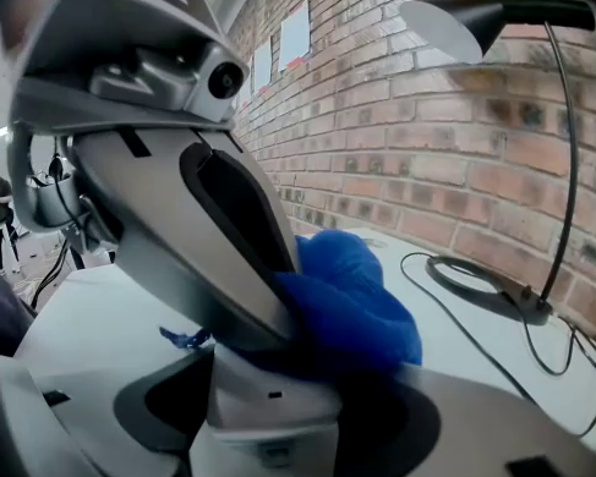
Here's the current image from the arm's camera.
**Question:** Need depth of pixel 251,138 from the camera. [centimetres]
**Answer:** About 100.2 centimetres.

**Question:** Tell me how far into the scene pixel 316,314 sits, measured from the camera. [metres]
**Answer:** That's 0.065 metres.

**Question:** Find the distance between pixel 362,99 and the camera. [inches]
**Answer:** Somewhere near 16.7 inches.

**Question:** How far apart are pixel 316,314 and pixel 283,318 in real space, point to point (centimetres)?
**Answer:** About 1.7 centimetres.

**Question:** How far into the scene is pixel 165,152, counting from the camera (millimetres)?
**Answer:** Somewhere near 60 millimetres.

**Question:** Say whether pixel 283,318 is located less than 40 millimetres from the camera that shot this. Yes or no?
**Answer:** no

